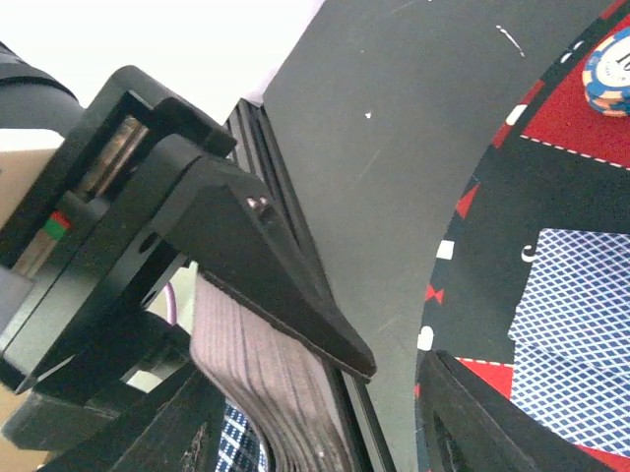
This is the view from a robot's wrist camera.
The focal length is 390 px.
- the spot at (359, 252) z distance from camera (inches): 12.3
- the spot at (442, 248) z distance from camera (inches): 9.9
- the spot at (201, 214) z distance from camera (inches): 3.5
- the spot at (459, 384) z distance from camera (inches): 2.8
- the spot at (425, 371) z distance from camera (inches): 3.5
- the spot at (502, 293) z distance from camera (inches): 8.4
